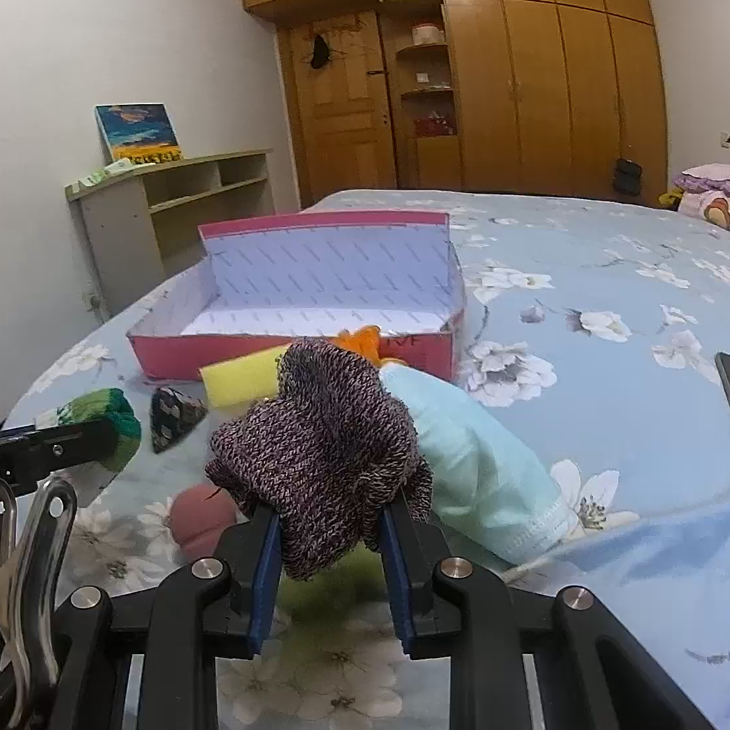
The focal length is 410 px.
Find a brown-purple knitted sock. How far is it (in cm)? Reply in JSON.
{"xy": [322, 446], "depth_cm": 11.6}
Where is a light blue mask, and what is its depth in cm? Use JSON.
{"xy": [473, 466], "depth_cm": 18.7}
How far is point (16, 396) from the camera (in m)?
1.15
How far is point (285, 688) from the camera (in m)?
0.14
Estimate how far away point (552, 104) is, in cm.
196.6
